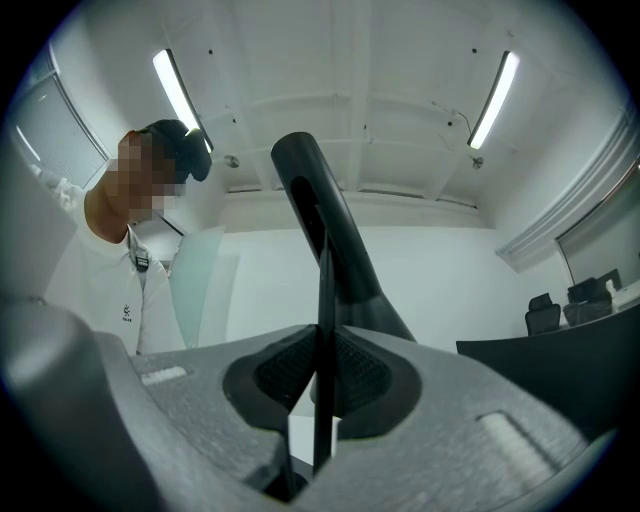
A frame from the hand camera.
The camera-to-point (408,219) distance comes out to 2.23 m.
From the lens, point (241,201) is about 2.67 m away.
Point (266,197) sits 2.64 m from the camera.
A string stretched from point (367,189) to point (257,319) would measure 2.56 m.
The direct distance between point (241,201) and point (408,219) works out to 3.05 m.
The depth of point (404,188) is 2.44 m.
